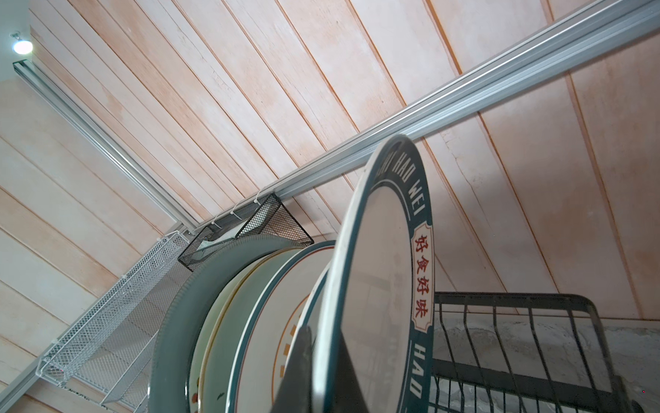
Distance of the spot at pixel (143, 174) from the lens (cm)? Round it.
Maybe 69 cm.
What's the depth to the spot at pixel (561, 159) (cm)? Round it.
Depth: 29 cm.
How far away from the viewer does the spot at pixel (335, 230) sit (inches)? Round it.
It's roughly 21 in from the lens.
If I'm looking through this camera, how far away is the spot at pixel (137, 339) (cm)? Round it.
The depth is 63 cm.
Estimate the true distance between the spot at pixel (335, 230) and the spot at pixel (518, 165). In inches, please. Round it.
approx 13 in
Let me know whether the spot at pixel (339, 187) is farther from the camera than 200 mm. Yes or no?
yes
